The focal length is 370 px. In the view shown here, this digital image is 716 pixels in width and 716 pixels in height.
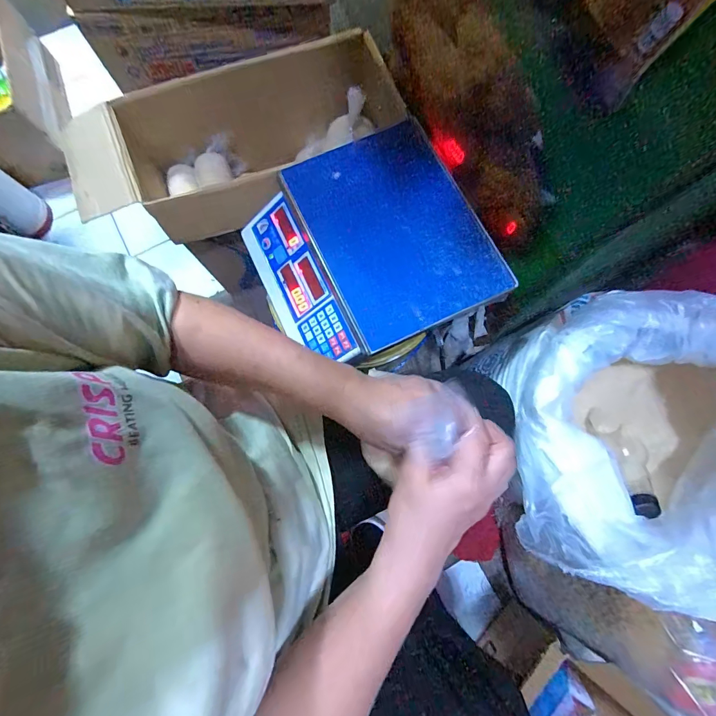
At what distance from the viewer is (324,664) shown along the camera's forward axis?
0.879 ft

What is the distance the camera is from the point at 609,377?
586mm

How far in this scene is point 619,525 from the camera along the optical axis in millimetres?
433

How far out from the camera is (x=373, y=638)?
0.263 m

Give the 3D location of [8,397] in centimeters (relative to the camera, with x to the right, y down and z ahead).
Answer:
(-15.2, 1.7, 16.1)

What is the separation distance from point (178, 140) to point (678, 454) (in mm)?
945

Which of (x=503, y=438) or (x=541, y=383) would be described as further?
(x=541, y=383)

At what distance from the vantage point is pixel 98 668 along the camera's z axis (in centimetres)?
16.4

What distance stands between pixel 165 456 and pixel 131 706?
0.108m

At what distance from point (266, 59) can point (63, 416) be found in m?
0.657

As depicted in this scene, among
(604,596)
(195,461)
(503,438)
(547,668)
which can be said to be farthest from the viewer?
(547,668)

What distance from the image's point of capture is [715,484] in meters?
0.453

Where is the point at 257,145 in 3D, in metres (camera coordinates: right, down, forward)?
(-0.190, -0.402, 0.700)

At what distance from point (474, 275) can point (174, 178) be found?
0.604 m

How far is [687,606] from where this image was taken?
1.297 feet

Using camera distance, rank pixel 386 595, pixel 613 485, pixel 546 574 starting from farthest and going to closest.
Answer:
1. pixel 546 574
2. pixel 613 485
3. pixel 386 595

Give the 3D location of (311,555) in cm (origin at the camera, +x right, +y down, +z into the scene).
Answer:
(-4.5, 18.9, 35.4)

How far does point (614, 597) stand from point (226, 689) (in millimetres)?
518

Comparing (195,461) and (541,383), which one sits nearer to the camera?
(195,461)

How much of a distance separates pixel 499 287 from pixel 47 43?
1.459 m

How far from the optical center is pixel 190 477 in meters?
0.215

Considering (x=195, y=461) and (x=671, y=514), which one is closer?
(x=195, y=461)

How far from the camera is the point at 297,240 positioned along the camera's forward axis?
0.548 metres
